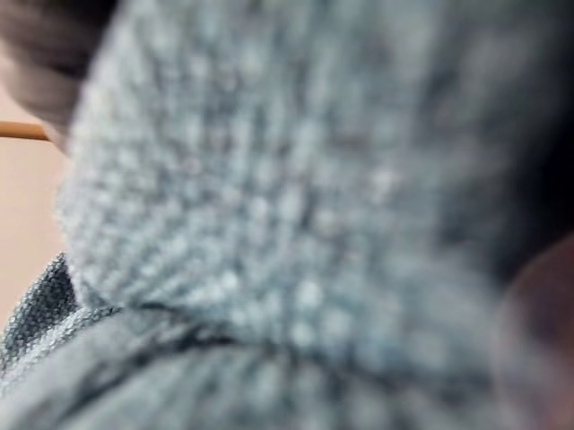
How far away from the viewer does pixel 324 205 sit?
0.092 metres

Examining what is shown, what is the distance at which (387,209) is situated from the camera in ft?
0.286

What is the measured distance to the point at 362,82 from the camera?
2.31 inches

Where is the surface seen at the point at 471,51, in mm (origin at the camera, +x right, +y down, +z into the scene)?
(38, -35, 54)

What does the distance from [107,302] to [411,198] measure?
0.086 meters

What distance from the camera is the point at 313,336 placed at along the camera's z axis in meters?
0.079

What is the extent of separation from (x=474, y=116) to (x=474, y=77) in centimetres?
2.1

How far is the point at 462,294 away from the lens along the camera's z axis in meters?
0.084

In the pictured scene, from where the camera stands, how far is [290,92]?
1.72 inches

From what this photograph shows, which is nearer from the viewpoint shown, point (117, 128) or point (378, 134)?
point (117, 128)

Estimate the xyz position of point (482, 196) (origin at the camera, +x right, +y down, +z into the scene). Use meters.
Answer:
(0.061, -0.009, 0.082)

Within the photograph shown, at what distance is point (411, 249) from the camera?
88 millimetres

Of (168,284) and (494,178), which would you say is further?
(494,178)

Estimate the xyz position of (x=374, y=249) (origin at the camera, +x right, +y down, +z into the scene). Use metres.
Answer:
(0.032, 0.008, 0.091)

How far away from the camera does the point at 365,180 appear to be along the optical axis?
0.282 ft

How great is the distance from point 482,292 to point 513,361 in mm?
30

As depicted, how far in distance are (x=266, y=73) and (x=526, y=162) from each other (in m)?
0.061

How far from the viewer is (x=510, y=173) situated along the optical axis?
79mm

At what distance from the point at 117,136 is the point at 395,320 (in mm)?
90

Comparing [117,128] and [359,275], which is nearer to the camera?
[117,128]

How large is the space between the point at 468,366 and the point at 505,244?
0.042m
